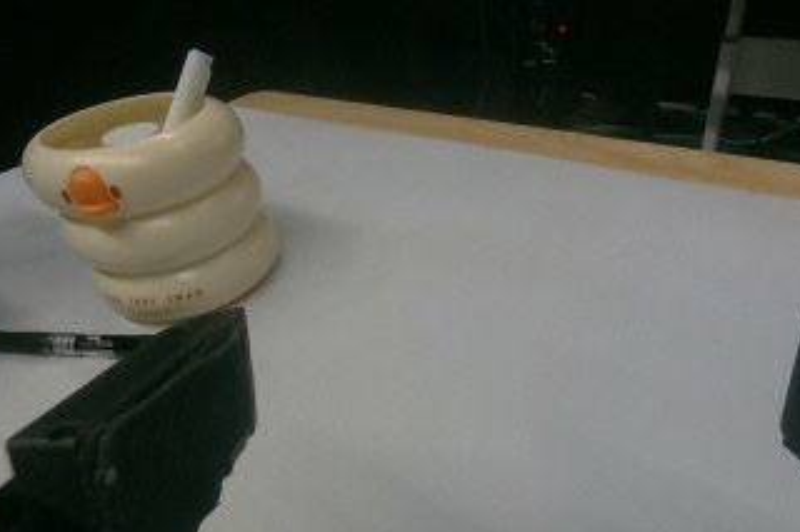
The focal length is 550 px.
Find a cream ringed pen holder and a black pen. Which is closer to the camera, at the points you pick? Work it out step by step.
Cream ringed pen holder: pixel (151, 213), depth ≈ 25.5 cm
Black pen: pixel (51, 340), depth ≈ 28.1 cm
Comparison: 25.5 < 28.1
Closer: cream ringed pen holder
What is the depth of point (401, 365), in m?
0.258
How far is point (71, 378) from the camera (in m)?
0.269
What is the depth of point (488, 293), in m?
0.295
